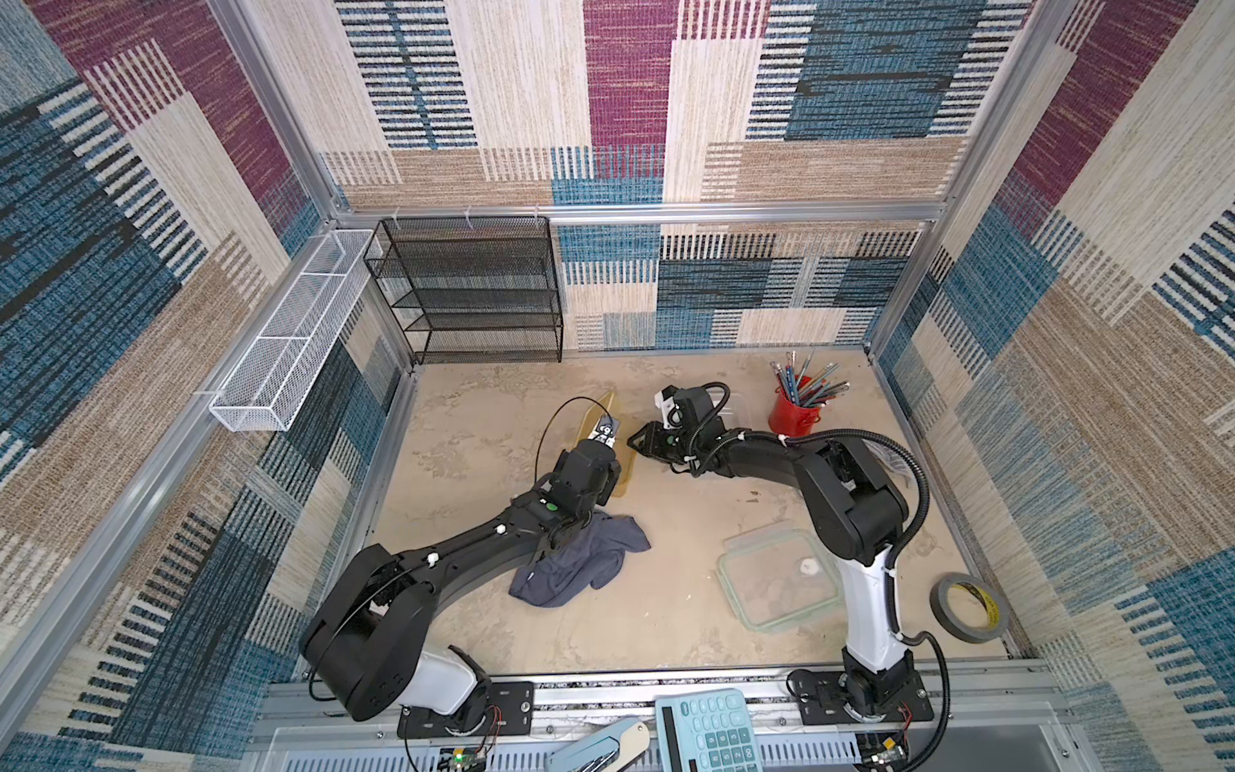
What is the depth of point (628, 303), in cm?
116.3
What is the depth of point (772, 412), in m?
1.081
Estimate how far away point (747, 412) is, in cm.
103.7
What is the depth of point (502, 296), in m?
1.136
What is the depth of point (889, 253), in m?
1.068
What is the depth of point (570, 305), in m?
1.163
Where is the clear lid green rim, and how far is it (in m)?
(772, 576), 0.879 m
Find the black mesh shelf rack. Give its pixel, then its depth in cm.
(462, 289), 111.7 cm
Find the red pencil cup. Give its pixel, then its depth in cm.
(789, 418), 103.6 cm
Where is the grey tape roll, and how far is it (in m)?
(942, 587), 0.837 m
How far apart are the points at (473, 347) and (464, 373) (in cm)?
7.9
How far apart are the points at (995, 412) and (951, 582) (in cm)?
31.0
